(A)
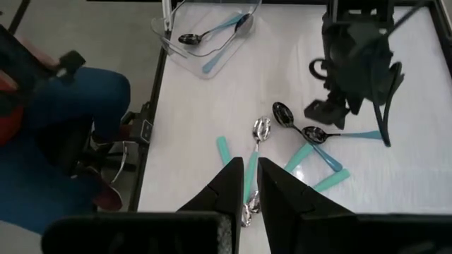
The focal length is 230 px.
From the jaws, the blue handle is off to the right as seen in the photo.
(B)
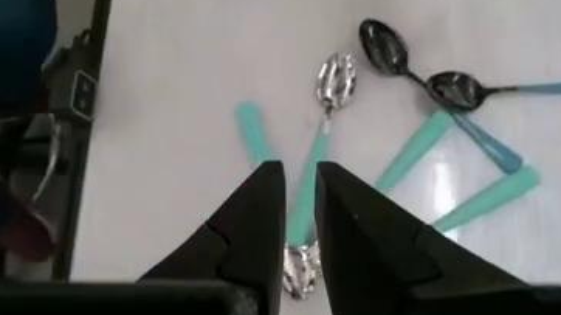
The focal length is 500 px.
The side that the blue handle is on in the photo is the right.
